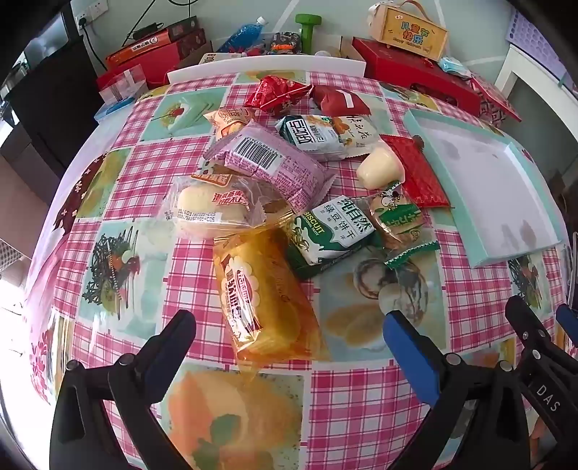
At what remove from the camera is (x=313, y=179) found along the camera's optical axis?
0.177 metres

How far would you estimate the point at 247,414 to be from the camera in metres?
0.128

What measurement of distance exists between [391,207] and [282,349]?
0.474 ft

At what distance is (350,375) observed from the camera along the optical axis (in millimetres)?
141

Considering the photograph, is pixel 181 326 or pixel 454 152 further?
pixel 454 152

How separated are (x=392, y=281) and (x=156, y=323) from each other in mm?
201

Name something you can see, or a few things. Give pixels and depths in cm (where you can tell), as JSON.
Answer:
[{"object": "green biscuit pack", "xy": [332, 231], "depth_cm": 16.0}, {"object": "clear-wrapped bun", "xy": [213, 210]}, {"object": "barcode", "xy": [267, 163], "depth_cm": 16.5}, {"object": "orange cake roll packet", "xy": [260, 297], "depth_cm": 11.9}]

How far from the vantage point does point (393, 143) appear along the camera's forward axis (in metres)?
0.229

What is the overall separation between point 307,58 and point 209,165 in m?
0.304

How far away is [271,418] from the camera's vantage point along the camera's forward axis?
0.417 ft

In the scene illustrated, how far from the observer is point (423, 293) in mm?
164

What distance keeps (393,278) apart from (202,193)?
16.4cm

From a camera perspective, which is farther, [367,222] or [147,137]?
[147,137]

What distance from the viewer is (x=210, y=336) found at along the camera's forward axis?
15.3 centimetres

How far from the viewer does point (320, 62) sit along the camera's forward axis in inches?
12.06

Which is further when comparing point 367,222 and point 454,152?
point 454,152

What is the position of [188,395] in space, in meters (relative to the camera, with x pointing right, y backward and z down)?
(-0.077, -0.132, 0.114)

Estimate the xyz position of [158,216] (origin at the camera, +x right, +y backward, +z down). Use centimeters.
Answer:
(-13.2, -19.6, -3.2)
